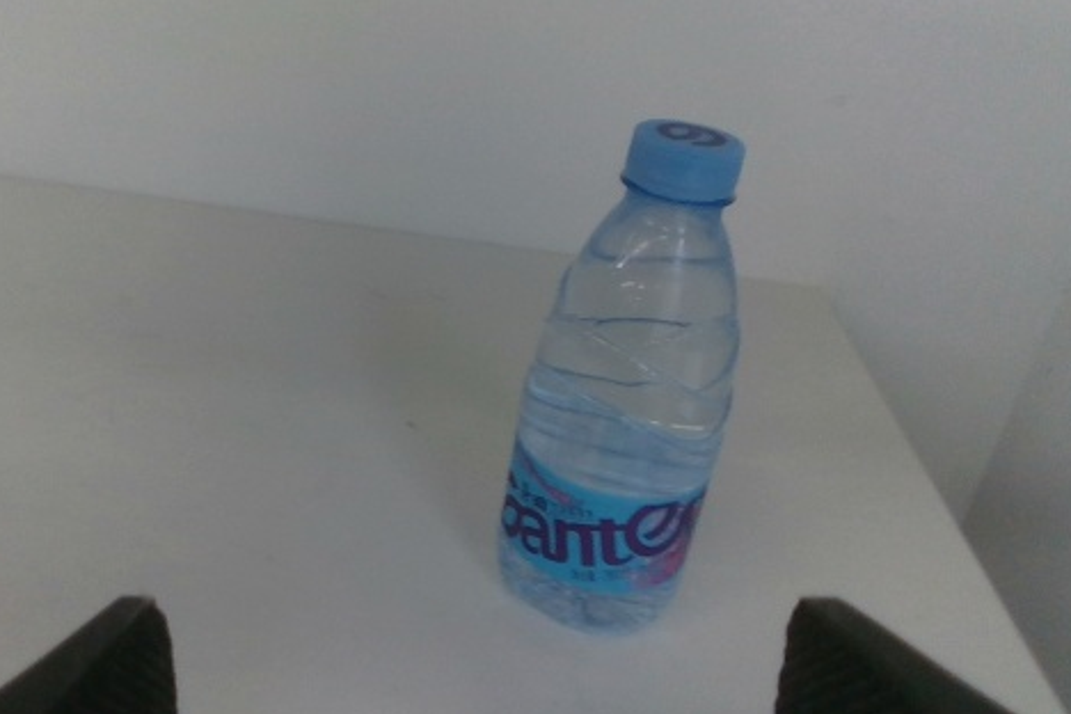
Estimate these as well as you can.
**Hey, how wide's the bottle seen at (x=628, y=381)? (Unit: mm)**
59 millimeters

